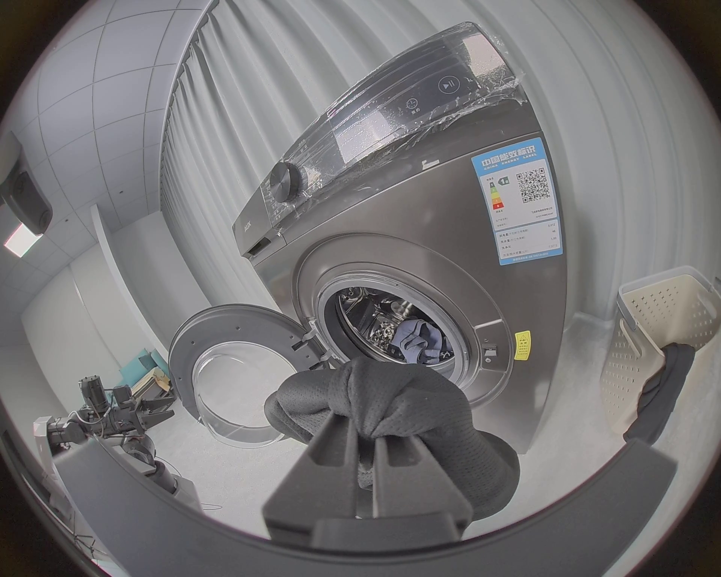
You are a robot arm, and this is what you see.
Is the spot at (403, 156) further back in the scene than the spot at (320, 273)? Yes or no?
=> No.
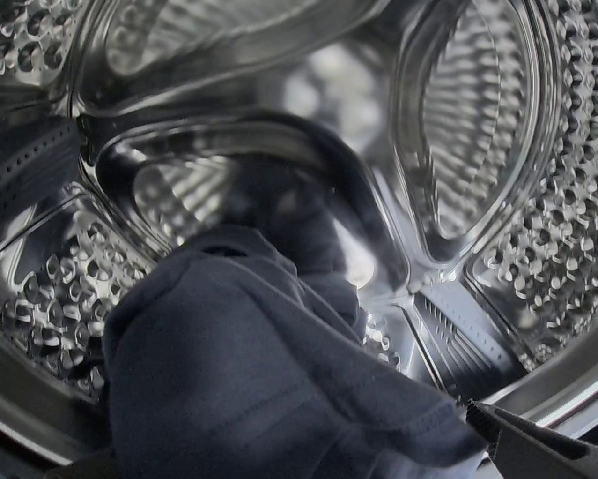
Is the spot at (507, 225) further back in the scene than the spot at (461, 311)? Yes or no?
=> Yes.
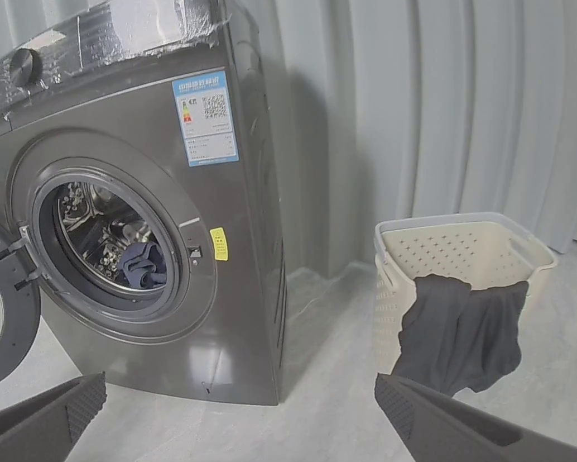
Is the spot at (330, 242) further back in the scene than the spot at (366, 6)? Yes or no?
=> Yes.
